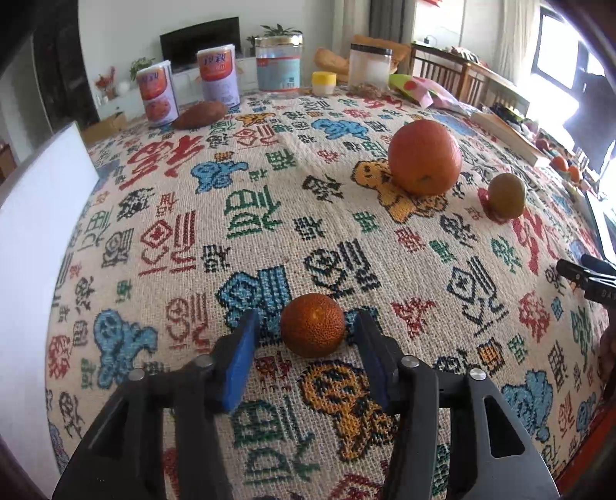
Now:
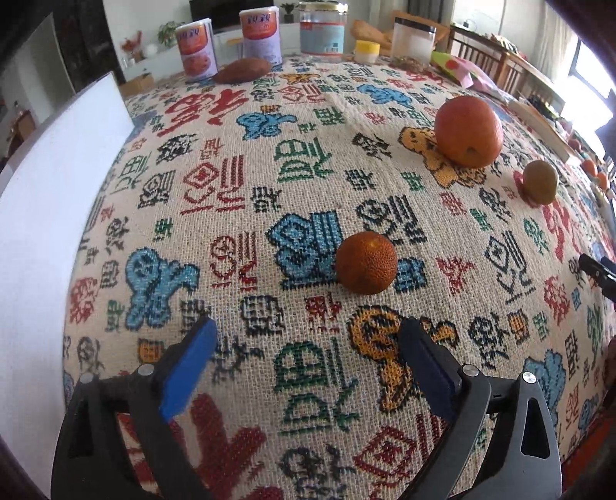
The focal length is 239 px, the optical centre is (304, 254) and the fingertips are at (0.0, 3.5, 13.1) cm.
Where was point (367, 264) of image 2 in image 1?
[310, 336]
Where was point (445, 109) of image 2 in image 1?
[397, 139]
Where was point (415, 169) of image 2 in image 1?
[368, 208]
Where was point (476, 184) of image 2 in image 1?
[436, 212]
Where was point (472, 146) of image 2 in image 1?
[427, 173]
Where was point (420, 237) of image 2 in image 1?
[373, 283]
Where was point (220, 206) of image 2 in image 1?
[173, 267]
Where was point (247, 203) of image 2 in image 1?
[198, 263]
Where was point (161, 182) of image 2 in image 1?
[121, 241]
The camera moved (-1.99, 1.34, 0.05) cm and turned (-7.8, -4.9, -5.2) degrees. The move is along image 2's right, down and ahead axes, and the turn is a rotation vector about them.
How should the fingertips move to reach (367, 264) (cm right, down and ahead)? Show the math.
Match in image 1: (310, 336)
Lens distortion: small
With the camera's turn undone = (310, 336) rotated by (7.8, 4.9, 5.2) degrees = (324, 302)
Shift in x = 324 - 367 = -43 px
Pixels from centre = 324 - 304 = 20 px
Depth = (focal length × move right - pixels from centre × move ahead) / shift = (239 × (-1.99) - 20 × 0.05) / (-43) = (-475.61 - 1) / (-43) = -476.61 / (-43) = 11.1 cm
Right of the camera = (x - centre x) × depth / focal length = (367 - 304) × 11.1 / 239 = 2.9 cm
Down from the camera = (y - centre y) × depth / focal length = (264 - 254) × 11.1 / 239 = 0.5 cm
Offset = (right, down, depth) - fingertips = (2.9, 0.5, 11.1) - (0.0, 3.5, 13.1) = (2.9, -3.0, -2.0) cm
Between the fingers? no
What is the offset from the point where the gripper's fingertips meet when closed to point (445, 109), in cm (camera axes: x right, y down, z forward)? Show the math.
Match in image 1: (397, 139)
Lens distortion: too large to triangulate
Depth by eye ≈ 14.7 cm
Right of the camera ≈ 11.8 cm
Down from the camera ≈ -12.2 cm
Offset = (right, down, depth) - fingertips = (11.8, -12.2, 14.7) - (0.0, 3.5, 13.1) = (11.8, -15.7, 1.6) cm
Between the fingers? no
